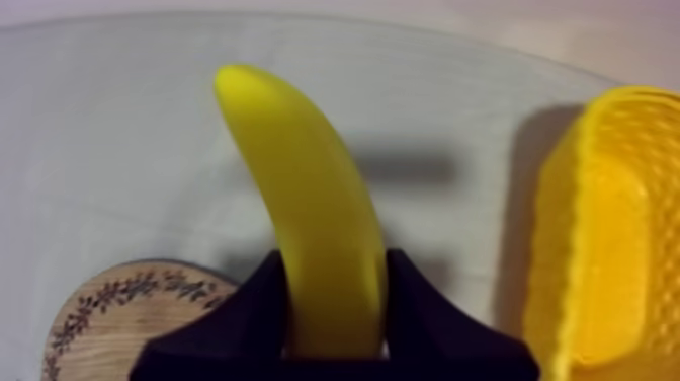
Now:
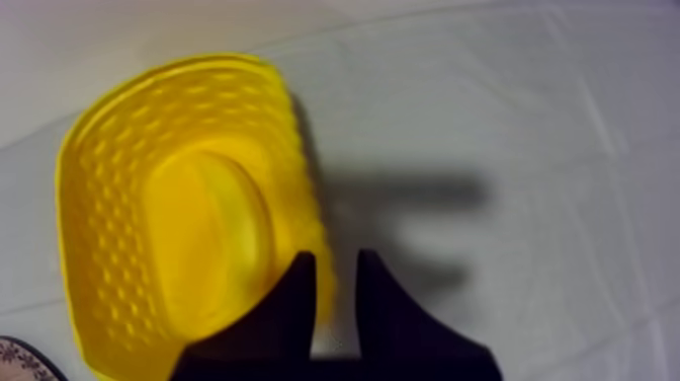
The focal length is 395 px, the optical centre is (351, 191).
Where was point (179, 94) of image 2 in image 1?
[647, 124]
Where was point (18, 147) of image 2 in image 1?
[319, 32]
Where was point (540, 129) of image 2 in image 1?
out of view
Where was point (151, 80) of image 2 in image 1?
[652, 103]
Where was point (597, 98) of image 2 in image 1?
out of view
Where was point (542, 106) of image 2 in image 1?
out of view
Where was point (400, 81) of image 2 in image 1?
out of view
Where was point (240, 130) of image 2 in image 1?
[641, 173]
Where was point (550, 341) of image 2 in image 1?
out of view
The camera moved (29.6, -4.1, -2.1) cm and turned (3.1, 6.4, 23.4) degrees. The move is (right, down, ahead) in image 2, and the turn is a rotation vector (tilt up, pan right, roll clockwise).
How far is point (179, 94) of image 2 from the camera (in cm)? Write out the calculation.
Match in image 1: (647, 124)
Lens distortion: too large to triangulate
Depth by eye ≈ 28.1 cm
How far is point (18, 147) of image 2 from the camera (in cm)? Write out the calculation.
Match in image 1: (319, 32)
Lens distortion: too large to triangulate
Depth by eye ≈ 35.8 cm
